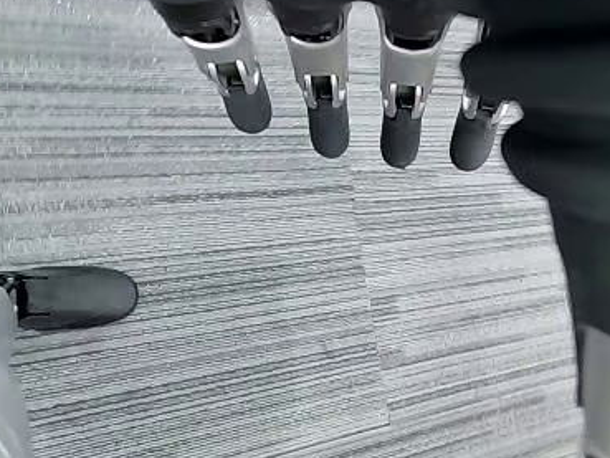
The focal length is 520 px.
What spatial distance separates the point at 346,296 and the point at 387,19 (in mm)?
553

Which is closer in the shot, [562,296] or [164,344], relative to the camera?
[164,344]

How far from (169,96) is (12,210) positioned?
20.7 cm

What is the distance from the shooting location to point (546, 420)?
707 millimetres

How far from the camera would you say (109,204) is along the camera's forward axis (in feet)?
1.963

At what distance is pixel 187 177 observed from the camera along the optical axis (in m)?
0.629

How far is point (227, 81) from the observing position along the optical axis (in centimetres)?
16.0

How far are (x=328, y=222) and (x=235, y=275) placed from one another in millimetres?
138

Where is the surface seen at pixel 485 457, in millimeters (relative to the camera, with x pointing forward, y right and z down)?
(667, 249, 315)

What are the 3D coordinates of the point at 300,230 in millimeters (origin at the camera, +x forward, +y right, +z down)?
(657, -5, 3)

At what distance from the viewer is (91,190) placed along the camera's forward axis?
23.42 inches

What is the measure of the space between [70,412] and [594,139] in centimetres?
59.1

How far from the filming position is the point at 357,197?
0.691 meters

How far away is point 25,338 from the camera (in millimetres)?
549

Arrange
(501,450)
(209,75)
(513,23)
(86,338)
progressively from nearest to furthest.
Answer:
(513,23)
(209,75)
(86,338)
(501,450)

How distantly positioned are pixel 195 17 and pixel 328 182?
570 millimetres

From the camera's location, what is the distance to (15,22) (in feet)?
1.989

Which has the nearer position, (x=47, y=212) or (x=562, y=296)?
(x=47, y=212)

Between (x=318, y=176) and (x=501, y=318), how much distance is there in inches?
13.18

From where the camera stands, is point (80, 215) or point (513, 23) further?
point (80, 215)

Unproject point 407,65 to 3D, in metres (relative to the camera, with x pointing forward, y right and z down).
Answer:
(0.141, 0.028, -0.044)

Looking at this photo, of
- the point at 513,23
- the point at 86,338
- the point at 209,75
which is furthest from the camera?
the point at 86,338

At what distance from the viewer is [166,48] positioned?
65.2 centimetres
